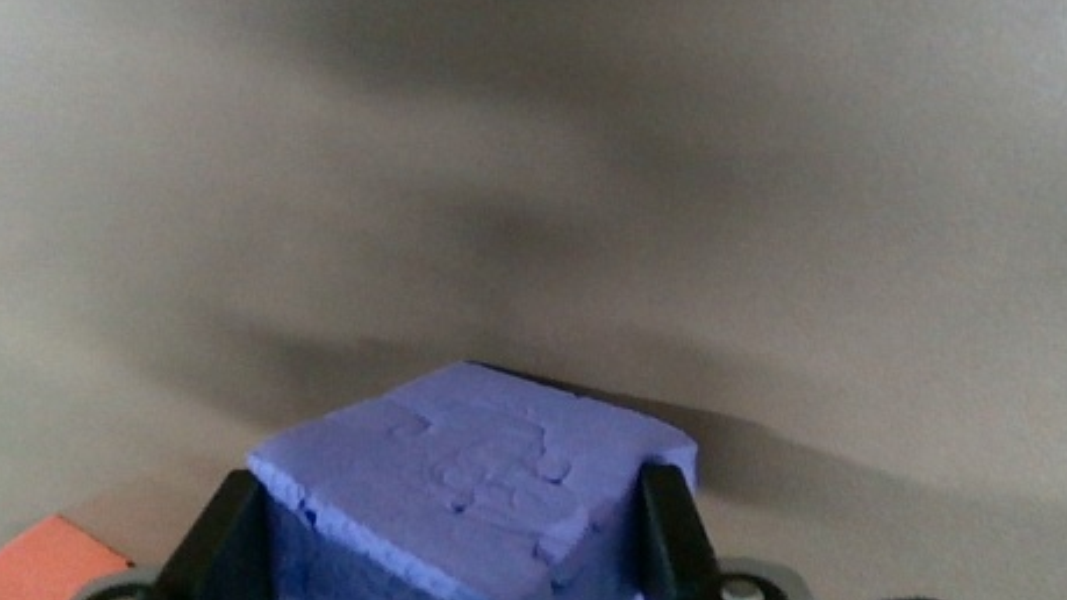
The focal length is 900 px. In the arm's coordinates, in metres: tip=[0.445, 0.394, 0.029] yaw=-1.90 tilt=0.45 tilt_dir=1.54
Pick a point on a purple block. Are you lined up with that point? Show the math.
Purple block: pixel (454, 538)
Where the gripper would land: (455, 498)
Offset right in the image ~ 0.016 m
Offset up in the image ~ 0.016 m (as if seen from straight overhead; perspective puts the point's pixel below the landing spot)
Image right, in the arm's axes = (cos(yaw), sin(yaw)) = (cos(-1.90), sin(-1.90)) = (-0.323, -0.946)
Image up, in the arm's axes = (-sin(yaw), cos(yaw)) = (0.946, -0.323)
Move = offset right * image right + offset up * image up = 0.016 * (-0.323, -0.946) + 0.016 * (0.946, -0.323) = (0.010, -0.020) m
Target = tip + move = (0.445, 0.394) + (0.010, -0.020) = (0.455, 0.374) m
Length of the move = sqrt(0.010**2 + (-0.020)**2) = 0.022 m
Lined up (within 0.02 m)? 0.022 >= 0.02, so no
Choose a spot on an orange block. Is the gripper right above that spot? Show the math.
Orange block: pixel (26, 584)
Where the gripper would land: (455, 498)
Offset right in the image ~ -0.138 m
Offset up in the image ~ -0.070 m
Image right, in the arm's axes = (cos(yaw), sin(yaw)) = (cos(-1.90), sin(-1.90)) = (-0.323, -0.946)
Image up, in the arm's axes = (-sin(yaw), cos(yaw)) = (0.946, -0.323)
Move = offset right * image right + offset up * image up = -0.138 * (-0.323, -0.946) + (-0.070) * (0.946, -0.323) = (-0.022, 0.153) m
Target = tip + move = (0.445, 0.394) + (-0.022, 0.153) = (0.423, 0.547) m
Length of the move = sqrt((-0.022)**2 + 0.153**2) = 0.155 m
Lined up (within 0.02 m)? 0.155 >= 0.02, so no
